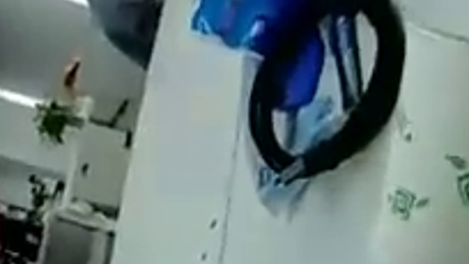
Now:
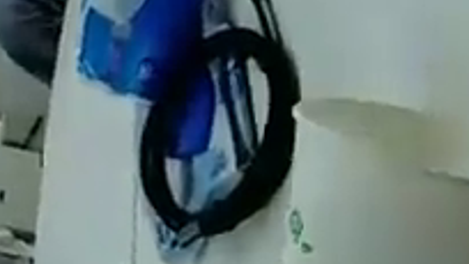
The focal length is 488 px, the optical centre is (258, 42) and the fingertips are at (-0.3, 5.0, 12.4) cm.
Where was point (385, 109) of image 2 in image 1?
out of view
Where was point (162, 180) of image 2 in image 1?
[268, 126]
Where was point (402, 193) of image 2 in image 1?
out of view
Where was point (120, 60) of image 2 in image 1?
[235, 18]
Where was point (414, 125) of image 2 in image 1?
out of view
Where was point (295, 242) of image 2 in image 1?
[400, 134]
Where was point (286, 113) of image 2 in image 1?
[393, 59]
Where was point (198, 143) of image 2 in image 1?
[305, 94]
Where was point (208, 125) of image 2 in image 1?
[315, 76]
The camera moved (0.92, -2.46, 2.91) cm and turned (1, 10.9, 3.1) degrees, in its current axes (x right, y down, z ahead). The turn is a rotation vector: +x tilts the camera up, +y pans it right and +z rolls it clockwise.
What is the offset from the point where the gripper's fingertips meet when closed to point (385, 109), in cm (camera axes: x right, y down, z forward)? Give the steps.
In image 1: out of view, so can't triangulate
Estimated depth ≈ 16.6 cm
Right of the camera ≈ 4.5 cm
Down from the camera ≈ 2.3 cm
Offset = (right, down, depth) − fingertips = (4.5, 2.3, 16.6) − (-0.3, 5.0, 12.4) = (4.8, -2.7, 4.2) cm
Between the fingers? no
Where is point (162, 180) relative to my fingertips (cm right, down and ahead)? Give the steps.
In image 1: (268, 126)
Lens distortion: too large to triangulate
Estimated depth ≈ 31.2 cm
Right of the camera ≈ -6.4 cm
Down from the camera ≈ 9.2 cm
Offset = (right, down, depth) − fingertips = (-6.4, 9.2, 31.2) − (-0.3, 5.0, 12.4) = (-6.1, 4.2, 18.8) cm
Between the fingers? no
